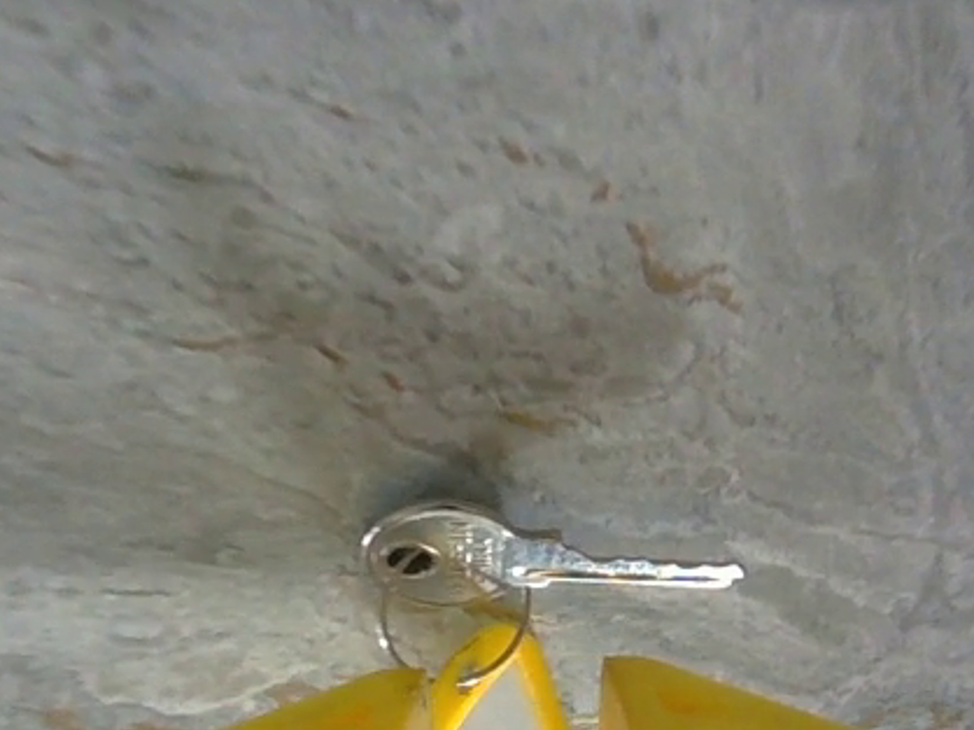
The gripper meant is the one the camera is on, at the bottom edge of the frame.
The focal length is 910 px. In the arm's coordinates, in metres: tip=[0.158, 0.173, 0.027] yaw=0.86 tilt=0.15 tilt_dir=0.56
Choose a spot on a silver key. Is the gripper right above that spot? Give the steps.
Silver key: at (450, 535)
Going straight down, the gripper lands at: (495, 589)
Error right in the image ~ -0.005 m
Error up in the image ~ 0.009 m
Image right, in the arm's axes = (cos(yaw), sin(yaw)) = (cos(0.86), sin(0.86)) = (0.652, 0.758)
Image up, in the arm's axes = (-sin(yaw), cos(yaw)) = (-0.758, 0.652)
Move = error right * image right + error up * image up = -0.005 * (0.652, 0.758) + 0.009 * (-0.758, 0.652) = (-0.010, 0.002) m
New position = tip + move = (0.158, 0.173) + (-0.010, 0.002) = (0.148, 0.175) m
Distance to move = sqrt((-0.010)**2 + 0.002**2) = 0.010 m
Lined up (within 0.02 m)? 0.010 < 0.02, so yes
